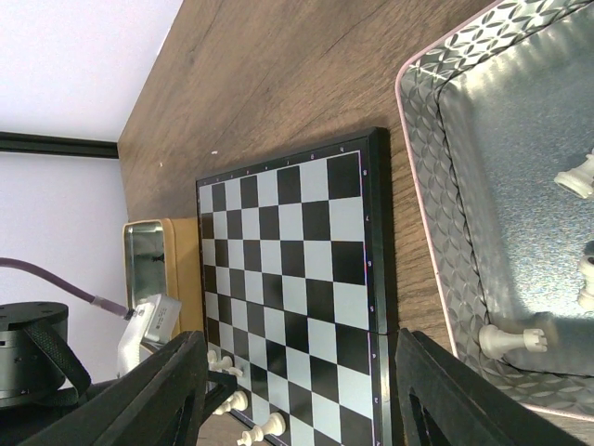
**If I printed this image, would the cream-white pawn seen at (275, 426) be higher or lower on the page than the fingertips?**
lower

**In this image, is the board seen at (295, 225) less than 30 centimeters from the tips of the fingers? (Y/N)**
Y

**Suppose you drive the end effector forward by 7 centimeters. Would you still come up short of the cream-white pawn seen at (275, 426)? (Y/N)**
Y

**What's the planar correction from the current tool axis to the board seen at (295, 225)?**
0.4 centimeters left, 6.2 centimeters down

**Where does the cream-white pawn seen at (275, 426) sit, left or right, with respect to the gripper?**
left

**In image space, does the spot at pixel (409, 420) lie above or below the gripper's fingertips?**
below

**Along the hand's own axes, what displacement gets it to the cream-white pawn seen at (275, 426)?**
2.2 centimeters left, 24.0 centimeters down, 14.9 centimeters forward

